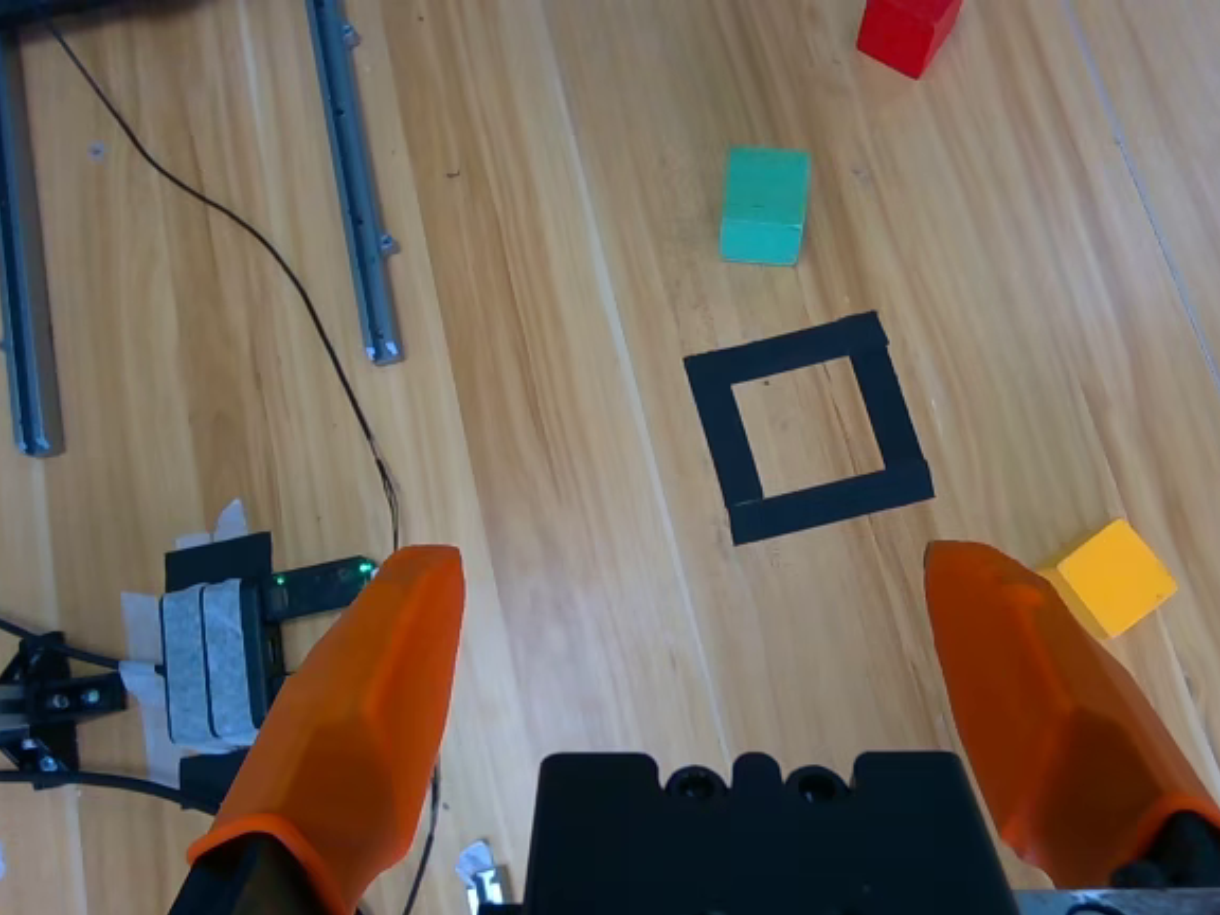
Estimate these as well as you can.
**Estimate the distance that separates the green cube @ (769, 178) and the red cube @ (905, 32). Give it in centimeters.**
It comes to 12.0 centimeters.

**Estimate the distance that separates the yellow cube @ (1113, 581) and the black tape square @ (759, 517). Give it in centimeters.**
It comes to 16.0 centimeters.

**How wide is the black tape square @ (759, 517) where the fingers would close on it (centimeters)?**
It's about 10.0 centimeters across.

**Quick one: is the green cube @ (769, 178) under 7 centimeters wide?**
yes

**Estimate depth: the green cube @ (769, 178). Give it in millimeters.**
Roughly 402 millimeters from the viewpoint.

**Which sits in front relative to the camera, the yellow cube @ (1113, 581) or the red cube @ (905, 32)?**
Pretty sure it's the yellow cube.

